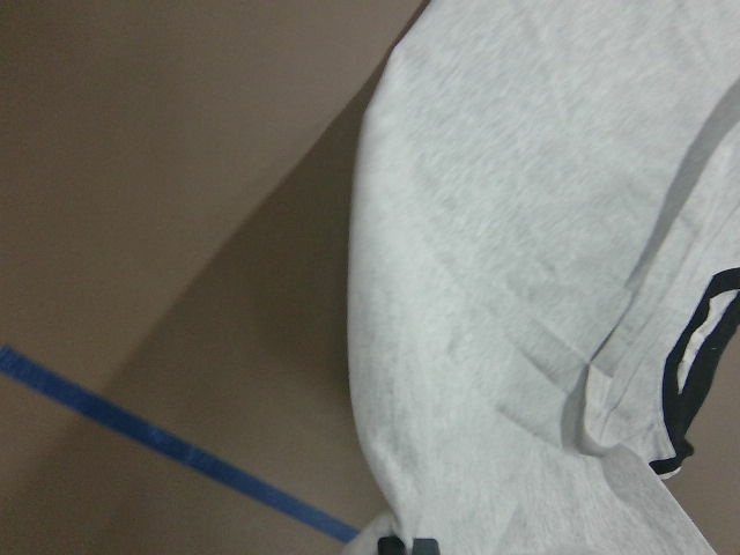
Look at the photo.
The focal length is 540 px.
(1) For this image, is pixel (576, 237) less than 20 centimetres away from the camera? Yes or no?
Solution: no
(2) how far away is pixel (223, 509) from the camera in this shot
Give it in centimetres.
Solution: It's about 26.2 centimetres away.
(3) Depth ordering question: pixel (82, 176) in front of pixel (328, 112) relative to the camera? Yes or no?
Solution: yes
